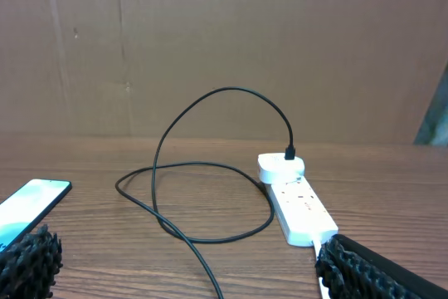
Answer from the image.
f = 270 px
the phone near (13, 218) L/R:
left
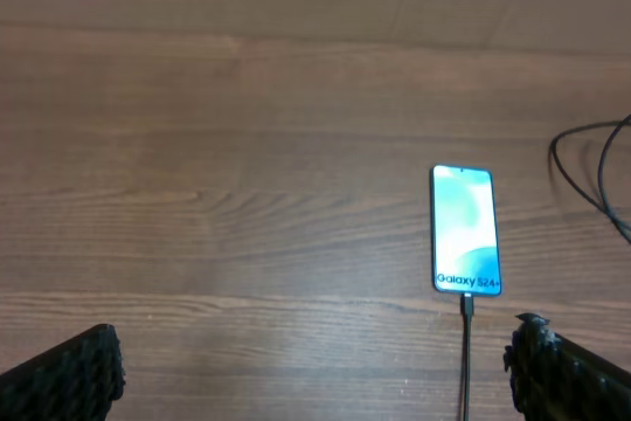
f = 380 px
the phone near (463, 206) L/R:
right
